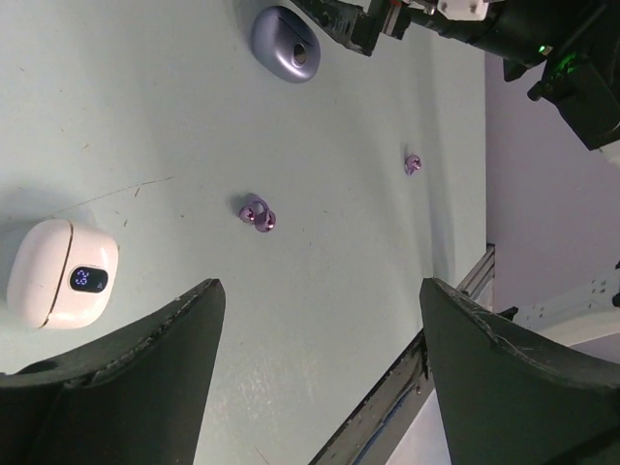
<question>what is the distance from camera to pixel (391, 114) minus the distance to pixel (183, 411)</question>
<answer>15.2 inches</answer>
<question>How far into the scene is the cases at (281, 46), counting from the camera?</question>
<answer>12.1 inches</answer>
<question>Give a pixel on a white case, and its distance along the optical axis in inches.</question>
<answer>(63, 274), 7.9 inches</answer>
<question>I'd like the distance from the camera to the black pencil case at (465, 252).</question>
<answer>I don't see any black pencil case in this image.</answer>
